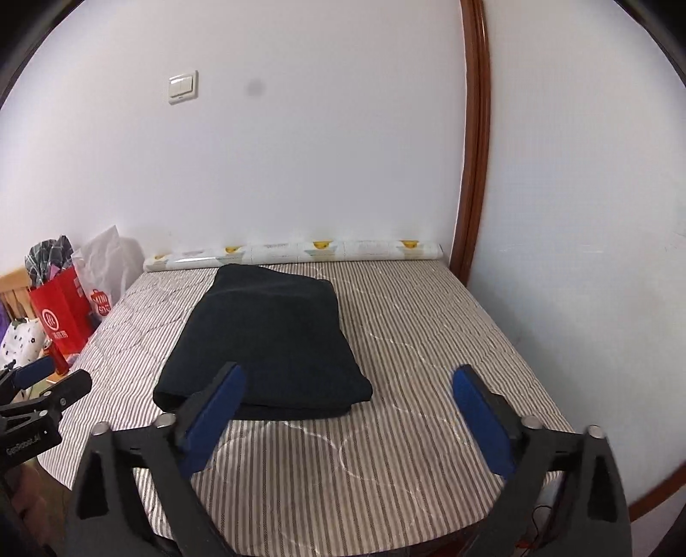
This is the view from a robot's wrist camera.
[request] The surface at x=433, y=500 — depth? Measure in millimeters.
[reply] 238 millimetres
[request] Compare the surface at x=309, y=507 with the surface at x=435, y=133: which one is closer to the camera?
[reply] the surface at x=309, y=507
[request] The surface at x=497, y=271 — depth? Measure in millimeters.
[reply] 670 millimetres
